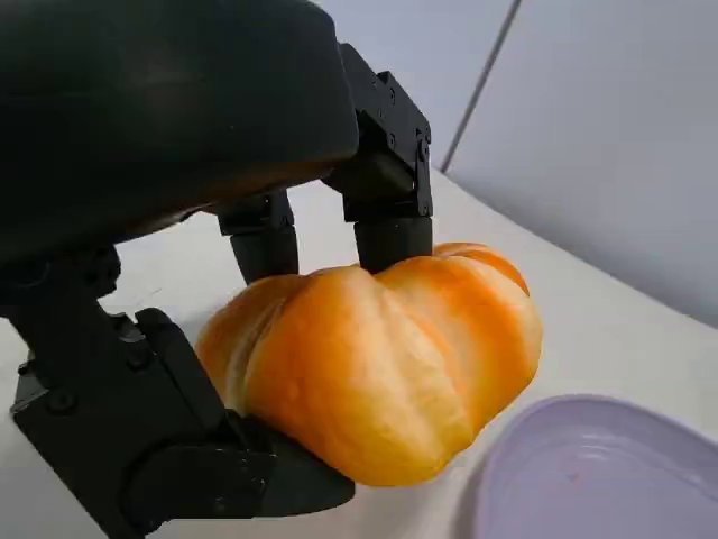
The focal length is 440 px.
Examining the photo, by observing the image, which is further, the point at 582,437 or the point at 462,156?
the point at 462,156

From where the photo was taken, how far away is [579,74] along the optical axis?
369 millimetres

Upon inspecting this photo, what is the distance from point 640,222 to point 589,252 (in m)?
0.053

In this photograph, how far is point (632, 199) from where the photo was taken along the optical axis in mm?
392

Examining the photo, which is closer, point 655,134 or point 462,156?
point 655,134

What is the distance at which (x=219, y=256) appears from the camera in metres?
0.271

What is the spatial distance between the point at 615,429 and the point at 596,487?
4.0 centimetres

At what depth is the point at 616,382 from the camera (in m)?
0.296

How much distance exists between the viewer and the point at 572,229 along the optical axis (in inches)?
17.07

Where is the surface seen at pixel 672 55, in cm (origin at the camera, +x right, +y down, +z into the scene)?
(23.3, -16.4, 33.1)

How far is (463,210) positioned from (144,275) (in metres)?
0.284

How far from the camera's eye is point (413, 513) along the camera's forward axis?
0.603 ft

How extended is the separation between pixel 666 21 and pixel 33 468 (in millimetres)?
457

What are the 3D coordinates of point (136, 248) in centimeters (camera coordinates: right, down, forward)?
(-13.2, -1.3, 25.3)

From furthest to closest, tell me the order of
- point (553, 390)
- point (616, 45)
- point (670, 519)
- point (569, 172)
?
point (569, 172) > point (616, 45) > point (553, 390) > point (670, 519)

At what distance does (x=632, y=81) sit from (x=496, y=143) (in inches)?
4.79

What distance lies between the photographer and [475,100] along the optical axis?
1.405 ft

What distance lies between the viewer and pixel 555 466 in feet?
0.707

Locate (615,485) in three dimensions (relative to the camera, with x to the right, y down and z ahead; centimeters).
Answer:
(12.5, 10.8, 21.9)

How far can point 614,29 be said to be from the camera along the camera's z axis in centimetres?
34.2

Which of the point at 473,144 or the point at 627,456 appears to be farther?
the point at 473,144

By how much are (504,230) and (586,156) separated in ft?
0.320

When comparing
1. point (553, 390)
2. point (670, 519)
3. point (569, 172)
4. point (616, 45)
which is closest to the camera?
point (670, 519)
